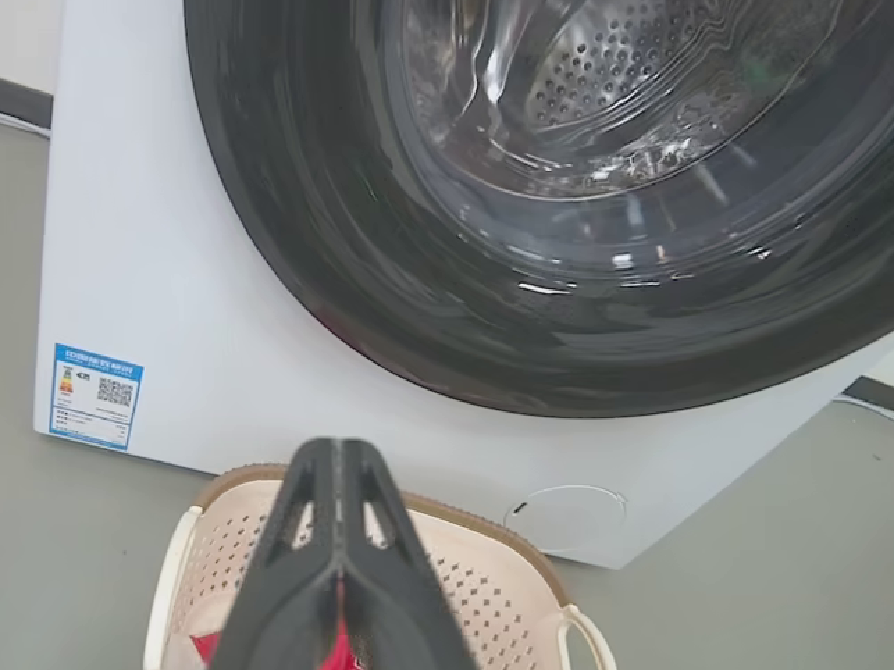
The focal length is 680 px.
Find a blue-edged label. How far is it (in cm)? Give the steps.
Pixel: (93, 377)
Edge pixels: (55, 389), (134, 407)
Span in pixels = sqrt((134 - 55)^2 + (407 - 389)^2) = 81 px
Physical span ≈ 6.8 cm
Distance = focal length * physical span / span in pixels = 680 * 6.8 / 81 = 57.1 cm
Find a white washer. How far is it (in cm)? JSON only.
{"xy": [192, 370], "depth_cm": 54.4}
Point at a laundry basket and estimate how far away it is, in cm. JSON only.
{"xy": [513, 610], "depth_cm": 54.1}
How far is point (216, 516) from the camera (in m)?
0.489
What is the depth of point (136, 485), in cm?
62.2
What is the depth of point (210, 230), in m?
0.450
